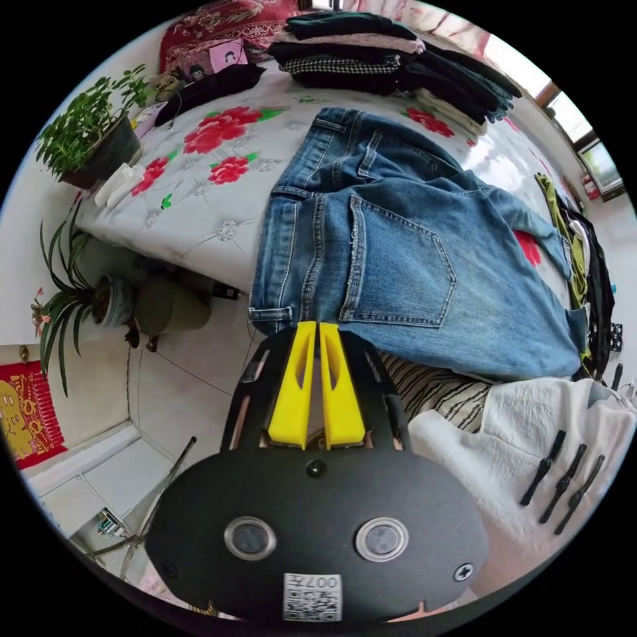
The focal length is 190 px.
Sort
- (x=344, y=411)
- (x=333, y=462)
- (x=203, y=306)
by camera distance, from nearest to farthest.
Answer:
(x=333, y=462) < (x=344, y=411) < (x=203, y=306)

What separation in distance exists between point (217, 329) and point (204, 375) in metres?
0.29

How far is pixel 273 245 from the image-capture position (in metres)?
0.21

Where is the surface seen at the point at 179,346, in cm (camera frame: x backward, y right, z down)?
(-95.7, -88.0, 14.3)

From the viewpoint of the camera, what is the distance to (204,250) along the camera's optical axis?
0.22 m

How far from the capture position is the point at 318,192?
0.697 ft

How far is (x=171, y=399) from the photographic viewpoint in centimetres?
92.9

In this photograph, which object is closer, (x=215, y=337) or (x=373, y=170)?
(x=373, y=170)

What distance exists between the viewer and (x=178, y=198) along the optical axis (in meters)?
0.21

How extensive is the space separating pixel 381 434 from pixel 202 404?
124.2 cm

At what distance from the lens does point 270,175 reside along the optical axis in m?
0.22

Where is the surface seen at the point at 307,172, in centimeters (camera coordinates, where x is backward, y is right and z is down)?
(-21.1, -1.9, -21.2)

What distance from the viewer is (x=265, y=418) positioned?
0.07 m

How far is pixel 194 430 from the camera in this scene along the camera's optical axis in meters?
0.92

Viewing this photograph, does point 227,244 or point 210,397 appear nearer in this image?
point 227,244

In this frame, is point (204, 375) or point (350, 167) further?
point (204, 375)

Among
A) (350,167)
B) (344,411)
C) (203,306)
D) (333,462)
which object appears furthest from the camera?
(203,306)

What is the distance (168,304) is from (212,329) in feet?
1.18

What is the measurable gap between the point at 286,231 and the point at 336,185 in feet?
0.32

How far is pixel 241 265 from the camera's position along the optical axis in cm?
22.1

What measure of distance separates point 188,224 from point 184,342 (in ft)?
3.34

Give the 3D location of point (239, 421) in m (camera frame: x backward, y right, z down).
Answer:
(-0.063, -0.032, 0.038)

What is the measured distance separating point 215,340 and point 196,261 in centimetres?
86.6
